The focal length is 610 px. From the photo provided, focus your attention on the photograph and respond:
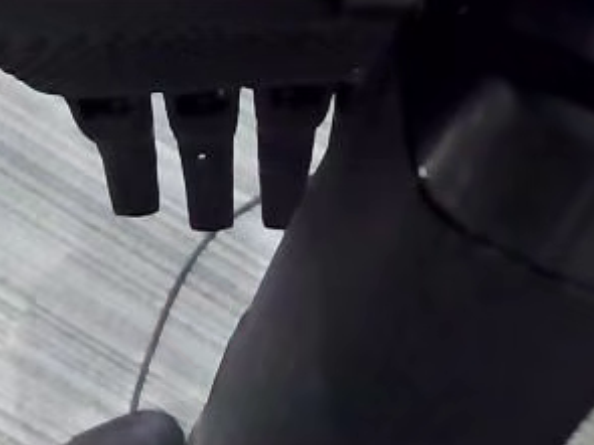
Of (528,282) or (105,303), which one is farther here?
(105,303)

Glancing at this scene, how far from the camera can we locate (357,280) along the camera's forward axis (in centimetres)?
6.2

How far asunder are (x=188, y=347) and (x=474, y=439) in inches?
22.49

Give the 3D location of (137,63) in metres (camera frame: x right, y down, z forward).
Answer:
(-0.019, -0.019, 0.073)

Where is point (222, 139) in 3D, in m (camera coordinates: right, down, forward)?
(-0.016, -0.018, 0.132)

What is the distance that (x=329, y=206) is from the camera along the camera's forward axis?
0.216ft

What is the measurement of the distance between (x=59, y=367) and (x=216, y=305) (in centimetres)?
16.6

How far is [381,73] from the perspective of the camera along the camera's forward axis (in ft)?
0.20

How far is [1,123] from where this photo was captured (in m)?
0.63

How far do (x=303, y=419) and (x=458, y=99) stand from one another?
0.140ft

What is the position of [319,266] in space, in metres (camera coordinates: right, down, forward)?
(0.002, 0.005, 0.067)

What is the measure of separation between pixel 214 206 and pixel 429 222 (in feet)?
0.38

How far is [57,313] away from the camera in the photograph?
59.1cm

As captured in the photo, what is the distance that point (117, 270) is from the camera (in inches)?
24.29

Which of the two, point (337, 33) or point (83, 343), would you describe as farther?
point (83, 343)

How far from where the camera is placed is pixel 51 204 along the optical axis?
62.0 cm

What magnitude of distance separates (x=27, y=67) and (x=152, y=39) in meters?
0.02

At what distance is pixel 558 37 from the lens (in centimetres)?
5.1

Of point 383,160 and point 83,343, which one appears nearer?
point 383,160

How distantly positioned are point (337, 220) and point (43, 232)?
60.6 centimetres

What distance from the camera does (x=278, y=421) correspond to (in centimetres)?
7.8
